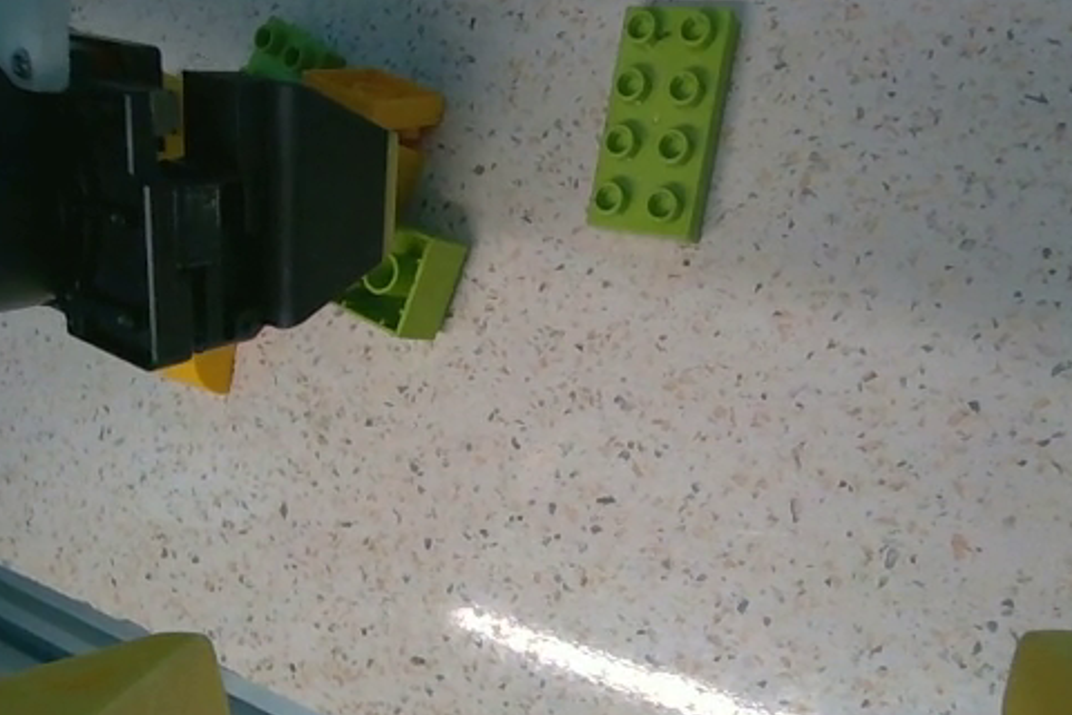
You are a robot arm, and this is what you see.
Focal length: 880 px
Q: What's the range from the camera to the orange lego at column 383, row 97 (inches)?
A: 10
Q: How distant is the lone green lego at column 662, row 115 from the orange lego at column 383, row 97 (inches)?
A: 3
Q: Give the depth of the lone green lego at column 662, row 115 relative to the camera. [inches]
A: 10
